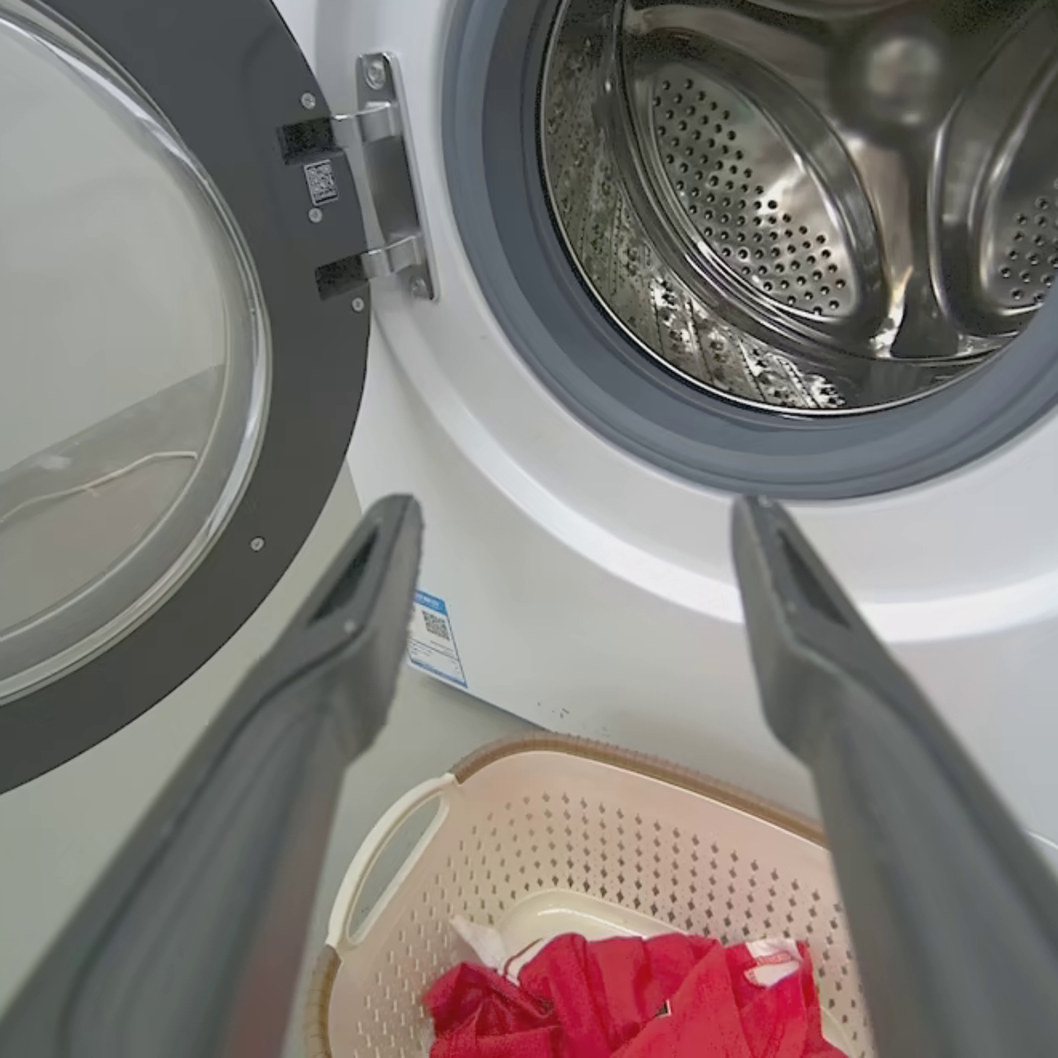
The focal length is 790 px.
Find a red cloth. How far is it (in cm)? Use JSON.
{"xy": [620, 996], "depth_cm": 47.9}
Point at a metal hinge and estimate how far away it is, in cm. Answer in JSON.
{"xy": [364, 132], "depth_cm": 44.5}
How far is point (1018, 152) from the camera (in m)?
0.616
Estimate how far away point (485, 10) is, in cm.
39.4
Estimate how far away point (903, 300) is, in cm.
74.2
